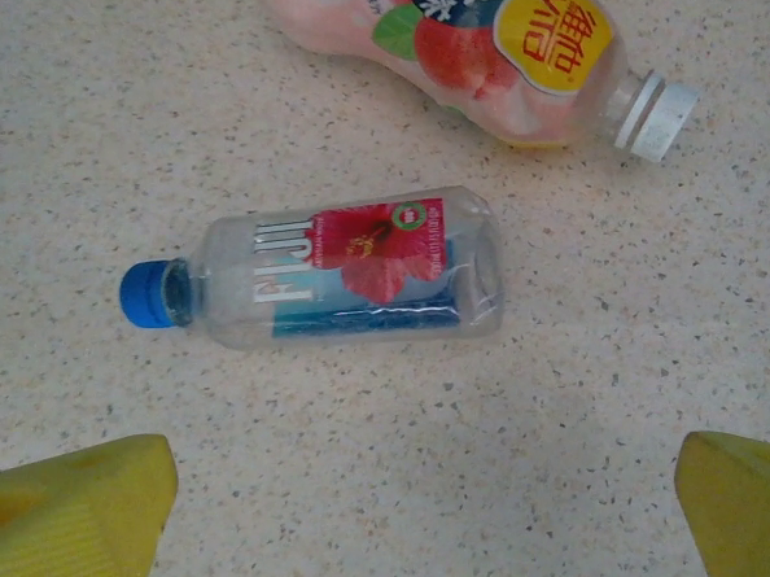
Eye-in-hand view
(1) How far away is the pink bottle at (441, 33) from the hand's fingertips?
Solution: 16.7 cm
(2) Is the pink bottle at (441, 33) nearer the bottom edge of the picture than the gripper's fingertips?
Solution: no
